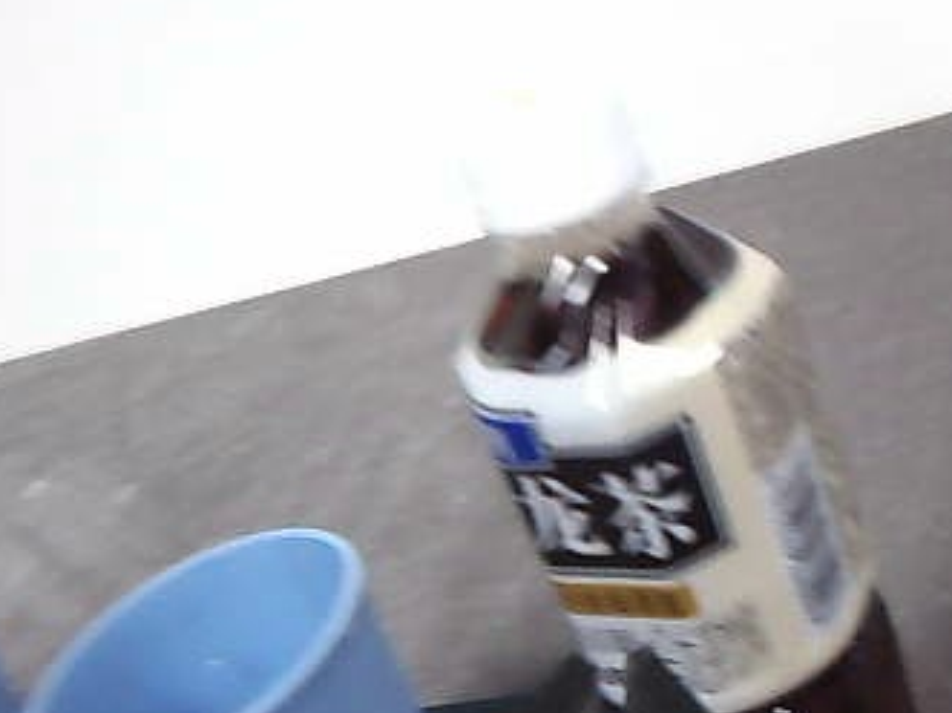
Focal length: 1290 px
Vertical direction in the photo, the bottle located at (634, 372) to the white cap located at (553, 150): up.
For it to be horizontally centred in the picture, the bottle located at (634, 372) would have to travel to the left.
